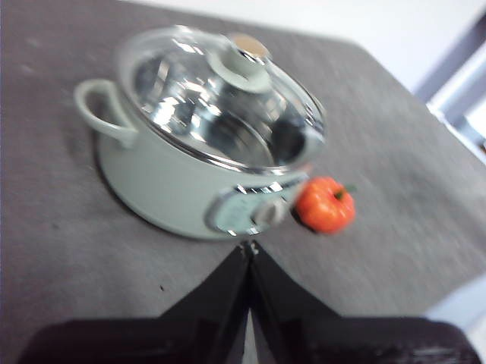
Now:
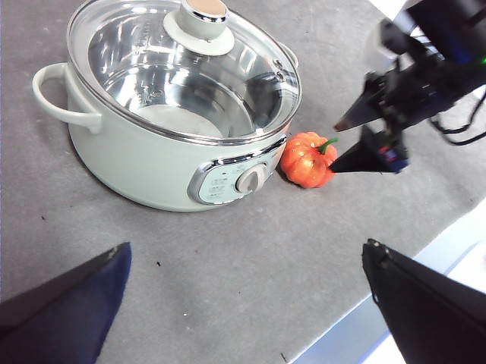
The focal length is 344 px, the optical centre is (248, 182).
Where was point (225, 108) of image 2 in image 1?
[247, 146]
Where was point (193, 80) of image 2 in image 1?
[220, 118]
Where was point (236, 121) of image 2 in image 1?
[256, 159]
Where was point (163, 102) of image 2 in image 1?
[189, 134]
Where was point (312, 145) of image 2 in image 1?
[329, 191]
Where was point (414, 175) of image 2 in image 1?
[427, 235]
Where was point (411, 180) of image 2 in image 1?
[424, 240]
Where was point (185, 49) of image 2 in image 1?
[221, 82]
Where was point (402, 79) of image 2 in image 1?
moved
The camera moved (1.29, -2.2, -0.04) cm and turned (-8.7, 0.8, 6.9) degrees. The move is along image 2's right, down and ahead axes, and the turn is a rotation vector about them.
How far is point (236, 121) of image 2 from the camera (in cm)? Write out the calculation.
Same point in image 1: (256, 159)
Lens distortion: small
Corrected for the turn = (256, 159) rotated by (8.7, -0.8, -6.9) degrees = (245, 105)
Parallax in y = 105 - 121 = -16 px
Pixels from centre = 105 - 182 = -77 px
Depth = (focal length * move down - pixels from centre * move ahead) / parallax = (344 * (-2.2) - (-77) * (-0.04)) / (-16) = (-756.8 - 3.08) / (-16) = -759.88 / (-16) = 47.5 cm
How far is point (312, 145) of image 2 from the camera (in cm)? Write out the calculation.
Same point in image 1: (329, 191)
Lens distortion: small
Corrected for the turn = (329, 191) rotated by (8.7, -0.8, -6.9) degrees = (322, 129)
Parallax in y = 129 - 145 = -16 px
Pixels from centre = 129 - 182 = -53 px
Depth = (focal length * move down - pixels from centre * move ahead) / parallax = (344 * (-2.2) - (-53) * (-0.04)) / (-16) = (-756.8 - 2.12) / (-16) = -758.92 / (-16) = 47.4 cm
